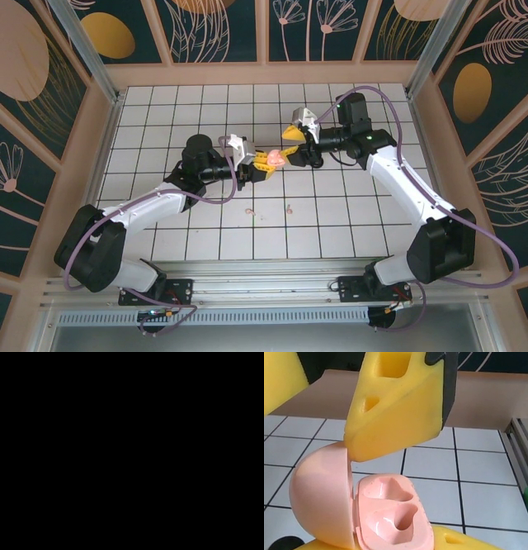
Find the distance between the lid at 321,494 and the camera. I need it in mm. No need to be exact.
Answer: 72 mm
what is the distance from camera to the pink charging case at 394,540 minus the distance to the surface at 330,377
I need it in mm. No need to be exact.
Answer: -622 mm
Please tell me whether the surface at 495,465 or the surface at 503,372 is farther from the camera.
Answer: the surface at 503,372
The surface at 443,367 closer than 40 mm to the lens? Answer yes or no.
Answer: no
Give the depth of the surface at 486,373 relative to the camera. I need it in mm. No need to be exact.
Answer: 652 mm
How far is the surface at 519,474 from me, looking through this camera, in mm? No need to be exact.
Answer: 519 mm
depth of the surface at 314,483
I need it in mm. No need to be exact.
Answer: 73 mm
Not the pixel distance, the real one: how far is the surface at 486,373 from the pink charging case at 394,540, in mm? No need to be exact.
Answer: 643 mm
